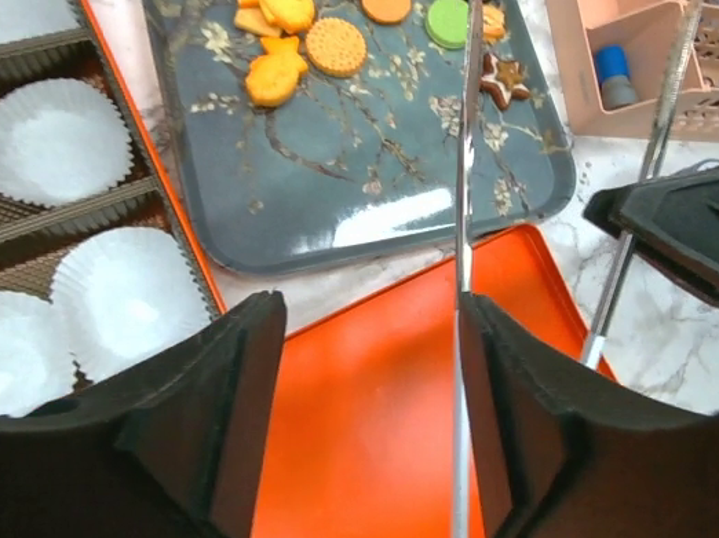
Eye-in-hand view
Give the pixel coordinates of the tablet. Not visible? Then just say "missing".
missing
